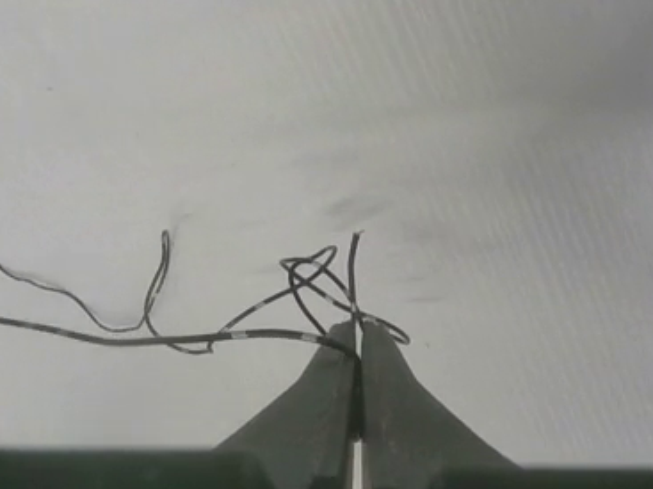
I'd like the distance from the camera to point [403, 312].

Roughly 9.9 inches from the viewpoint.

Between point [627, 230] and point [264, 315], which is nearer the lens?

Point [627, 230] is the nearer one.

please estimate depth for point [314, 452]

About 3.0 inches from the camera.

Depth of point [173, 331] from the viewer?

I'd say 13.5 inches.

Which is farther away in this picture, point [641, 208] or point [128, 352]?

It would be point [128, 352].

